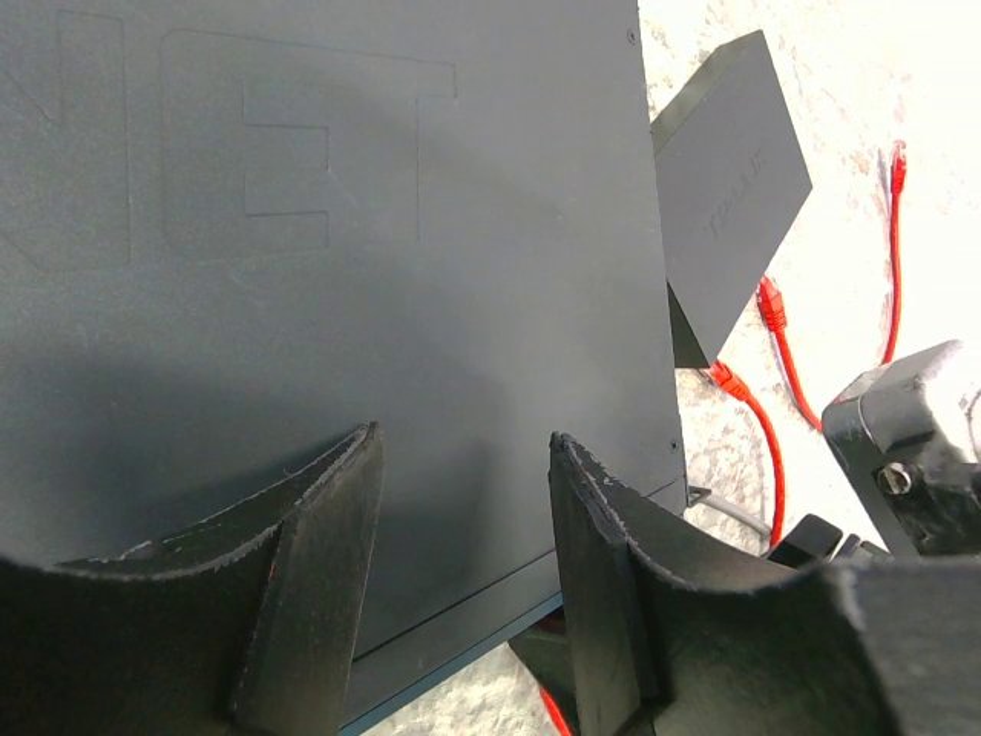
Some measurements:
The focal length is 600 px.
Would a small move of the gripper to the camera's right take it farther from the red plug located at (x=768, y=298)?
Answer:
No
Suppose a toy car drives from the red plug straight to the photo's left side. Does it have to cross the middle of the photo?
Answer:
Yes
Which way, right or left, should you tell someone standing in front of the camera and facing it to turn so the small black box located at (x=733, y=183) is straight ahead?
Answer:
Left
